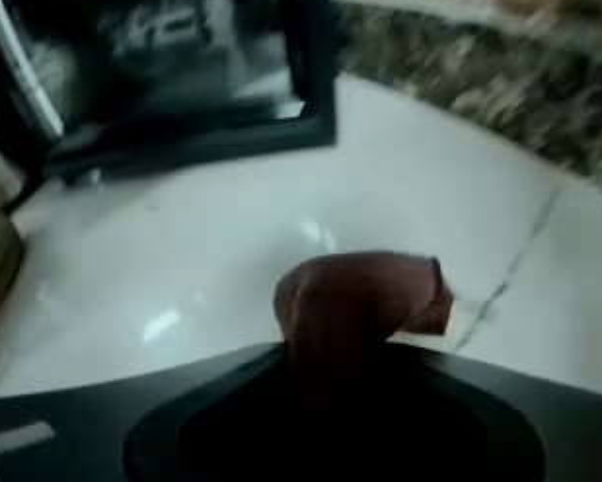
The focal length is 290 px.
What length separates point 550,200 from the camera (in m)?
0.207

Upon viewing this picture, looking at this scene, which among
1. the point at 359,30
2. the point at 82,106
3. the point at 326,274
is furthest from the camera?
the point at 359,30

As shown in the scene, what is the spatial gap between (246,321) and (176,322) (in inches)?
2.28

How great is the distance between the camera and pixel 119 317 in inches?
9.30

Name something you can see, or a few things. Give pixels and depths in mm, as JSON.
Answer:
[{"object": "reddish cloth", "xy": [361, 291], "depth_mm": 101}]

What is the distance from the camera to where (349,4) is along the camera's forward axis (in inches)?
12.06

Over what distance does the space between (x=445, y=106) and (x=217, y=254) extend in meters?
0.293

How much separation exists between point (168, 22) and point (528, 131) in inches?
14.21

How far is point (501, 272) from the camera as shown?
0.186 m

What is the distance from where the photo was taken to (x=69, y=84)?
245 mm

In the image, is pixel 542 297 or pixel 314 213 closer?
pixel 542 297

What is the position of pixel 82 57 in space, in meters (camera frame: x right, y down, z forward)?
(-0.222, -0.170, 0.224)

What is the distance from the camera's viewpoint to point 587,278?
0.164 m

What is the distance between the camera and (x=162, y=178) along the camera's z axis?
0.323 metres

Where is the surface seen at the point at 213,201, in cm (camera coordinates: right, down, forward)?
(-8.6, -3.7, 28.3)

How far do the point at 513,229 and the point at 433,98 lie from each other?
7.42 inches

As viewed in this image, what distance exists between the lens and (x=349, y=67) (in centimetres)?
37.3

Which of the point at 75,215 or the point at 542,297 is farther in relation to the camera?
the point at 75,215
